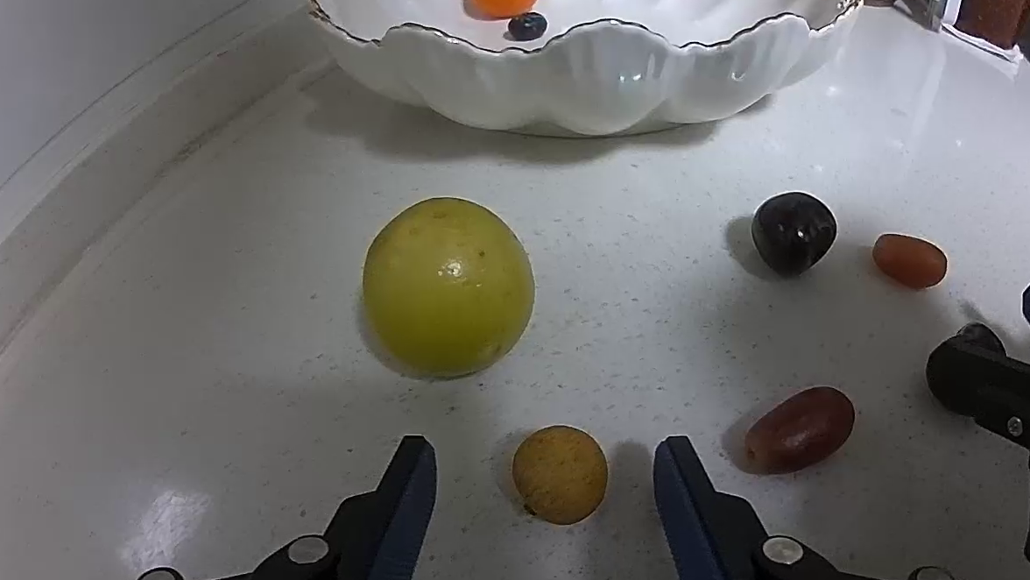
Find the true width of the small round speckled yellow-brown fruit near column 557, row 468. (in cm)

Approximately 2.1 cm.

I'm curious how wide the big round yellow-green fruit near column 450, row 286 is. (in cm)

Approximately 4.5 cm.

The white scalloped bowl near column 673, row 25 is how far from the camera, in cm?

Approximately 29.4 cm.

